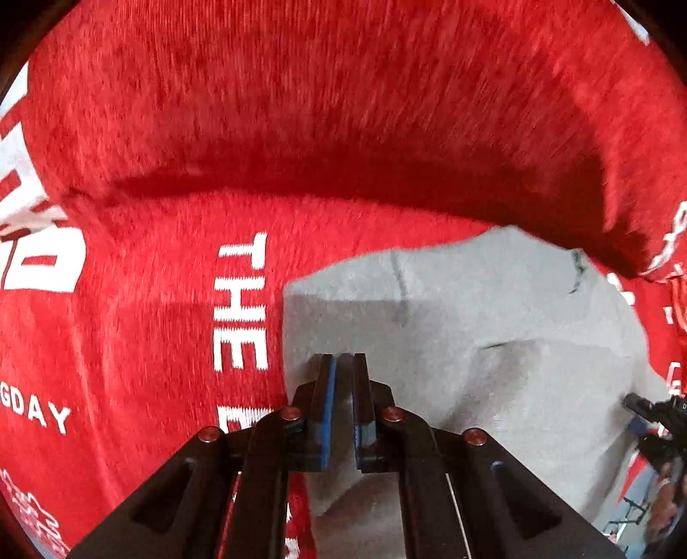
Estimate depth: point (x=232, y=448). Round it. roughly 7 centimetres
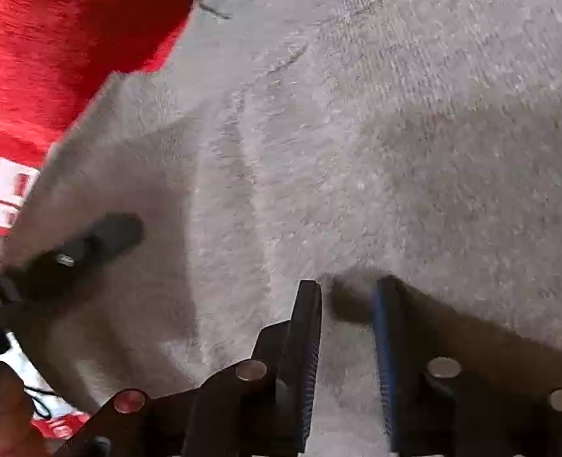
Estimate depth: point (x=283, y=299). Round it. roughly 16 centimetres
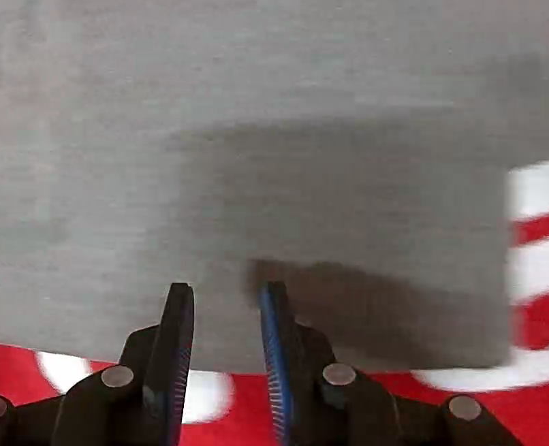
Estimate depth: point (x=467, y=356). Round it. roughly 15 centimetres
